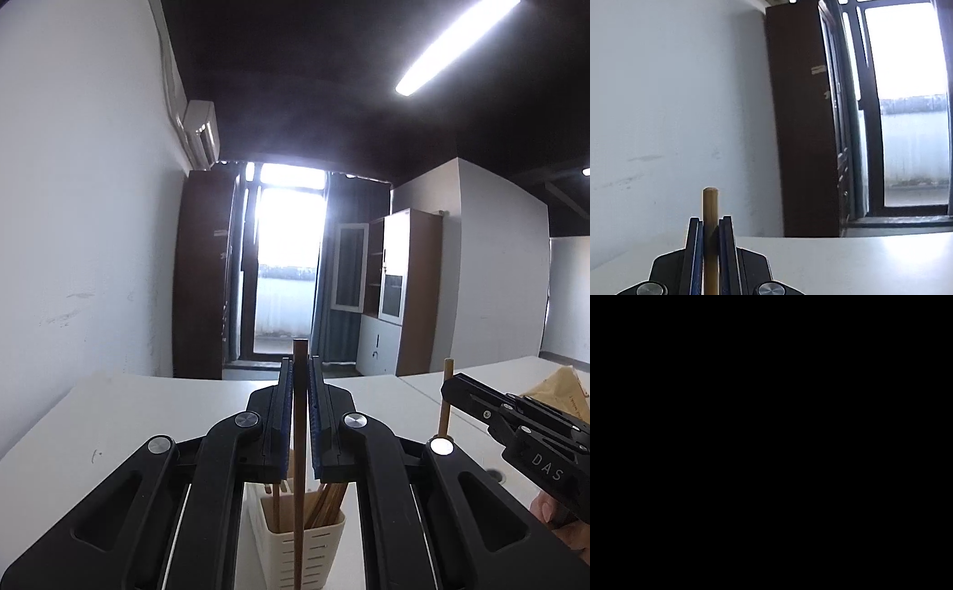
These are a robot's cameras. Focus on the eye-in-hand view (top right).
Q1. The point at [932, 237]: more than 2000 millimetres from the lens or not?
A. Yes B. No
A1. B

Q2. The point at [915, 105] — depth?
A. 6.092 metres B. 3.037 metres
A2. B

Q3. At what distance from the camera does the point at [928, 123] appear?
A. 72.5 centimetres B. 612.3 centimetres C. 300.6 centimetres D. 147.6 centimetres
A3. C

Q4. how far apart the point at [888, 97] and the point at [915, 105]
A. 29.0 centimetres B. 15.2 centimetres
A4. A

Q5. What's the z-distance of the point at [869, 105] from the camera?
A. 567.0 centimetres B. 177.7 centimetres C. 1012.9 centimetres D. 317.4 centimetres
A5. D

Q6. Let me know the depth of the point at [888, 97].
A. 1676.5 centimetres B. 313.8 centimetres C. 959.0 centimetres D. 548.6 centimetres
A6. B

